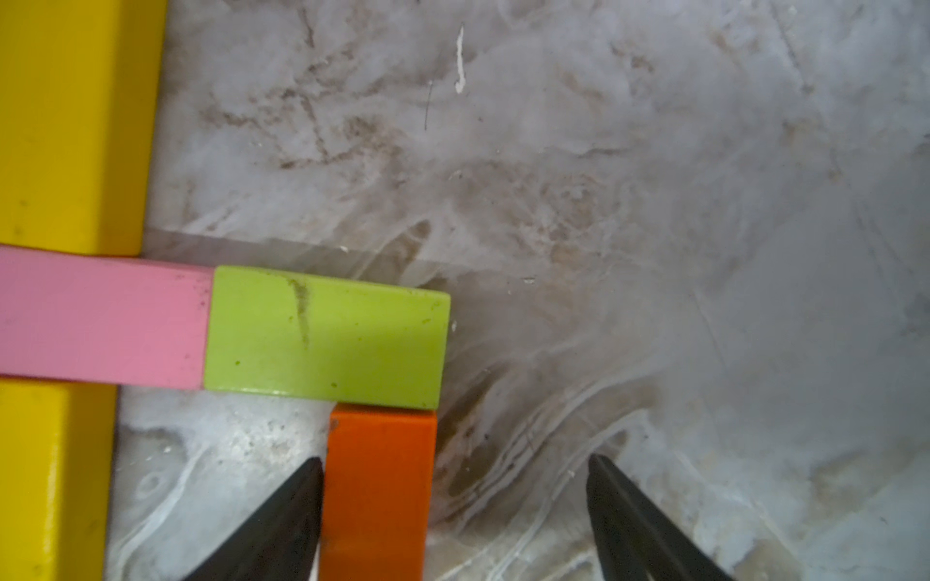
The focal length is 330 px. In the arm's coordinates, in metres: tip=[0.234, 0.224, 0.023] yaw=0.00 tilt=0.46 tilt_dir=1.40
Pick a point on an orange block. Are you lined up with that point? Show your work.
Orange block: at (382, 440)
Going straight down, the gripper lands at: (457, 456)
Gap right in the image ≈ -0.021 m
Gap up in the image ≈ 0.013 m
Image right, in the arm's axes = (cos(yaw), sin(yaw)) = (cos(0.00), sin(0.00)) = (1.000, 0.000)
Image up, in the arm's axes = (-sin(yaw), cos(yaw)) = (0.000, 1.000)
Move = gap right * image right + gap up * image up = -0.021 * (1.000, 0.000) + 0.013 * (0.000, 1.000) = (-0.021, 0.013) m
Goal = tip + move = (0.234, 0.224) + (-0.021, 0.013) = (0.213, 0.237) m
Length of the move = sqrt((-0.021)^2 + 0.013^2) = 0.025 m
Lined up (within 0.02 m)? 0.025 >= 0.02, so no
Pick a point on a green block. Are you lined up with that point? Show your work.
Green block: at (317, 337)
Going straight down, the gripper lands at: (457, 456)
Gap right in the image ≈ -0.038 m
Gap up in the image ≈ 0.039 m
Image right, in the arm's axes = (cos(yaw), sin(yaw)) = (cos(0.00), sin(0.00)) = (1.000, 0.000)
Image up, in the arm's axes = (-sin(yaw), cos(yaw)) = (0.000, 1.000)
Move = gap right * image right + gap up * image up = -0.038 * (1.000, 0.000) + 0.039 * (0.000, 1.000) = (-0.038, 0.039) m
Goal = tip + move = (0.234, 0.224) + (-0.038, 0.039) = (0.196, 0.263) m
Length of the move = sqrt((-0.038)^2 + 0.039^2) = 0.054 m
Lined up (within 0.02 m)? 0.054 >= 0.02, so no
